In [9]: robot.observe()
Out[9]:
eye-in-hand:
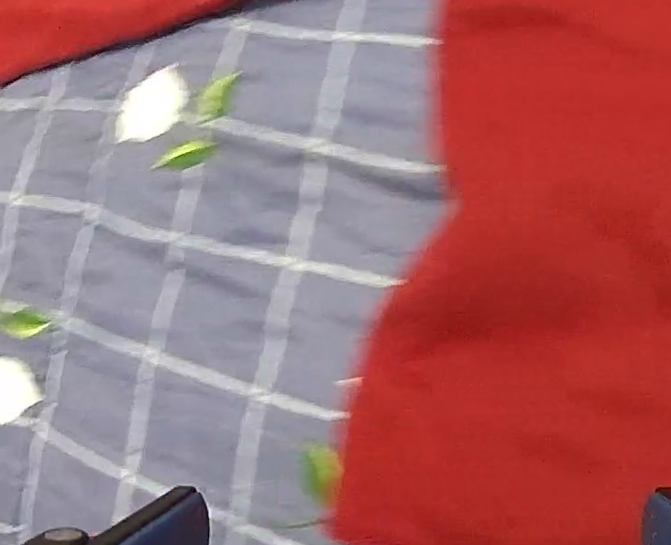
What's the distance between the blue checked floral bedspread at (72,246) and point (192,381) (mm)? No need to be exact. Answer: Approximately 120 mm.
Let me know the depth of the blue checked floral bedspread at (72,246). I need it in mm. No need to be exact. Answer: Approximately 394 mm.
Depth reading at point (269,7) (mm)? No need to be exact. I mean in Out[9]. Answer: Approximately 390 mm.
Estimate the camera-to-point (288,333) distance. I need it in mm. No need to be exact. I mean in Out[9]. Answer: Approximately 340 mm.
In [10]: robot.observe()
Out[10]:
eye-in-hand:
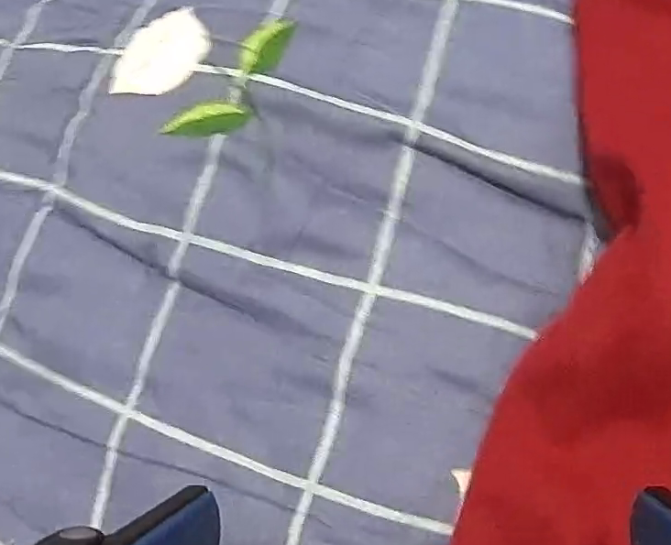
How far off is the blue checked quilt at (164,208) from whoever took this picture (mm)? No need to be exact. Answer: Approximately 252 mm.
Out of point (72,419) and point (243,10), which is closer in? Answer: Point (72,419).
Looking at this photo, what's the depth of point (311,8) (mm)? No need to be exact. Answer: Approximately 276 mm.
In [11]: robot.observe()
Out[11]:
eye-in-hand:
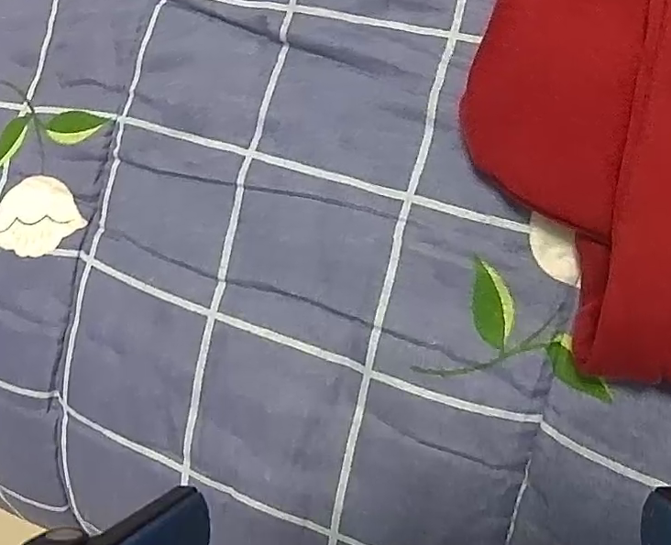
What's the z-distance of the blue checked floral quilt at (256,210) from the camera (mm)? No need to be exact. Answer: Approximately 279 mm.
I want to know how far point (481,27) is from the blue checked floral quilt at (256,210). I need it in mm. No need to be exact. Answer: Approximately 117 mm.
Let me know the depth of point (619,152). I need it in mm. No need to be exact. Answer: Approximately 218 mm.
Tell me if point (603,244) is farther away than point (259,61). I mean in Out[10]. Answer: No.
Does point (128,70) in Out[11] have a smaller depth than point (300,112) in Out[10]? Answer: No.
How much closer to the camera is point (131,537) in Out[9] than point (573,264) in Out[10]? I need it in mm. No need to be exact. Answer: 118 mm.
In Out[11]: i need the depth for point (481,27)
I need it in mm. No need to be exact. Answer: Approximately 253 mm.
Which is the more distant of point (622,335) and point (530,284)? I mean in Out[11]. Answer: Point (530,284).
